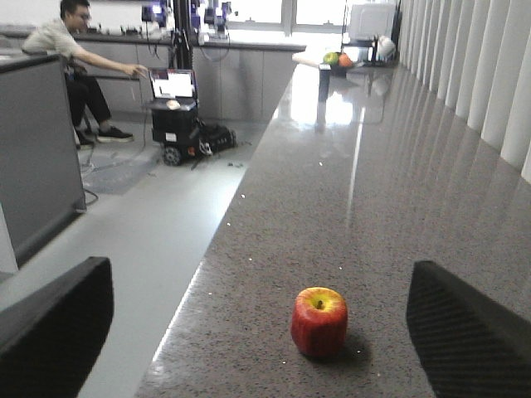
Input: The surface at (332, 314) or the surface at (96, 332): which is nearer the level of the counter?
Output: surface at (332, 314)
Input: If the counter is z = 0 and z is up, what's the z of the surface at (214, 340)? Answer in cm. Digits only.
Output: 0.0
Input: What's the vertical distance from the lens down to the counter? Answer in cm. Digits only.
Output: 37.4
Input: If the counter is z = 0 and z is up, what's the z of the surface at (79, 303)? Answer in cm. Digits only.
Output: 30.5
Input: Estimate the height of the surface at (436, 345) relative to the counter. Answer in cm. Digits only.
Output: 29.6
